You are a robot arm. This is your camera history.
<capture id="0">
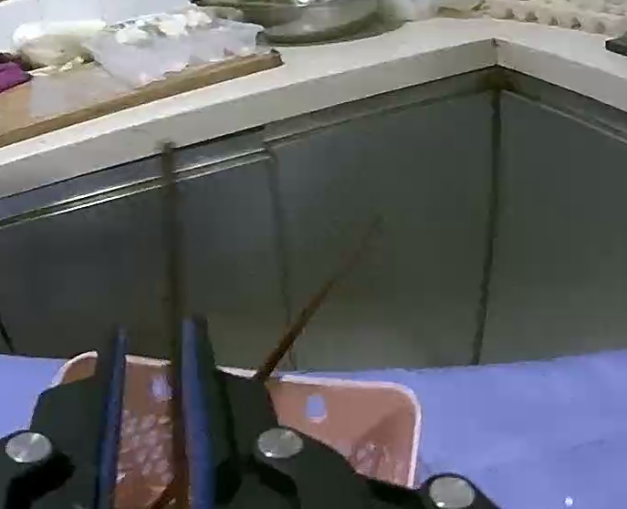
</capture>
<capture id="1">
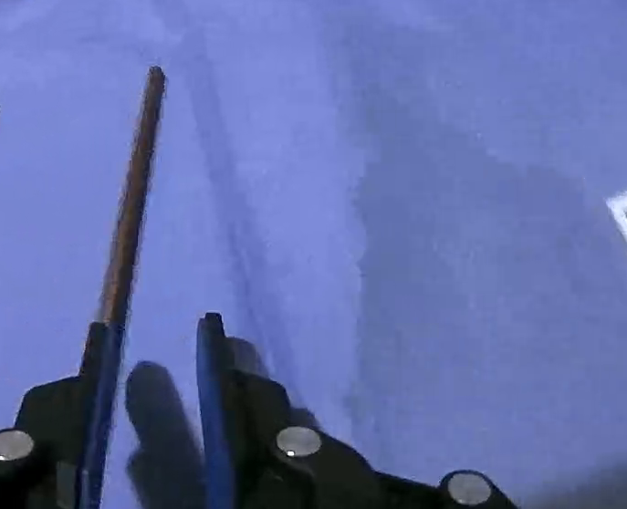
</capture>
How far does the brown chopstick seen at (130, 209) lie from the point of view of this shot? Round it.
It's 6 inches away.
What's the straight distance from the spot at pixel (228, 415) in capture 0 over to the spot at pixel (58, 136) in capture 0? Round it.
Roughly 23 inches in a straight line.
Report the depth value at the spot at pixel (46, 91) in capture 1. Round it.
The spot at pixel (46, 91) in capture 1 sits about 7 inches away.
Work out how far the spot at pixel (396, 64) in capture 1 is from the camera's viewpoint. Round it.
The spot at pixel (396, 64) in capture 1 sits about 7 inches away.
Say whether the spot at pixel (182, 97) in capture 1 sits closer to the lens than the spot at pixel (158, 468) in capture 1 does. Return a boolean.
false
